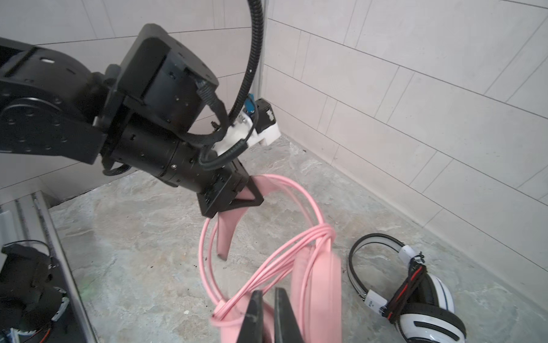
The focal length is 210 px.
The distance separating the pink headset seen at column 319, row 273 and the white-and-black headset seen at column 430, row 323 is roughly 306 millimeters.
The distance between the camera and the pink headset seen at column 319, row 273 comes out to 194 millimeters.
Looking through the camera, the spot at pixel column 512, row 214 is about 481 millimeters away.
The white-and-black headset seen at column 430, row 323 appears at a camera distance of 342 millimeters.
